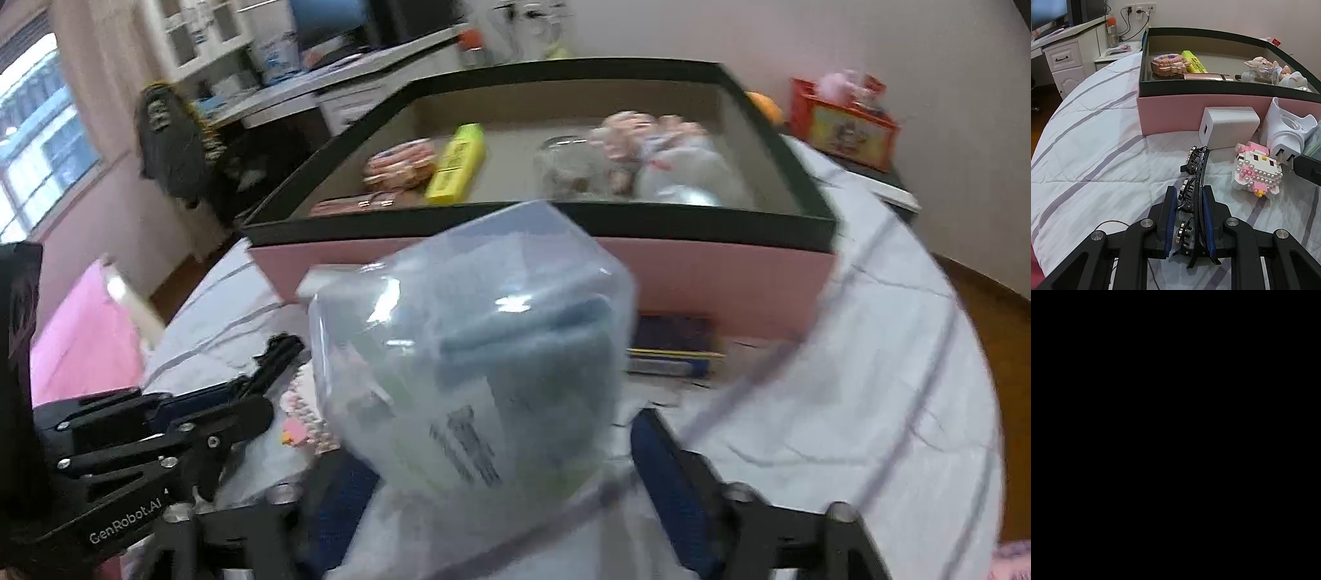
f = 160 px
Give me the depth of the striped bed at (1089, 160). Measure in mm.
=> around 137 mm
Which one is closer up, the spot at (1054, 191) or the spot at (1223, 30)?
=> the spot at (1054, 191)
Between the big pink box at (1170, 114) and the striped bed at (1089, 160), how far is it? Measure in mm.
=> around 85 mm
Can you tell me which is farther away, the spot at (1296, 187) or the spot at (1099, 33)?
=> the spot at (1099, 33)
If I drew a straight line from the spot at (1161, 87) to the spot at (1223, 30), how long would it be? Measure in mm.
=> around 1336 mm
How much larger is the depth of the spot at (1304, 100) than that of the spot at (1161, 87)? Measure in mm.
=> around 21 mm
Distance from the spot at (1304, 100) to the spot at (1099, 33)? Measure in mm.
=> around 1283 mm
